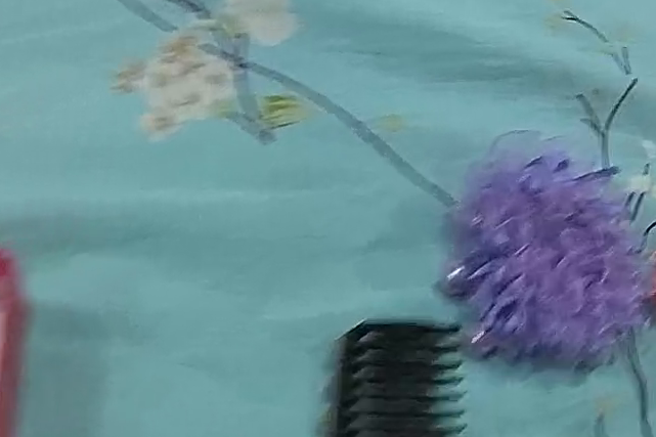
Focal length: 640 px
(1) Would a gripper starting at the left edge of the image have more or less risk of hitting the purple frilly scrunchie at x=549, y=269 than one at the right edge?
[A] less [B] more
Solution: A
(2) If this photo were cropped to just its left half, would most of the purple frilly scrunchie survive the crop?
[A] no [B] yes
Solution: A
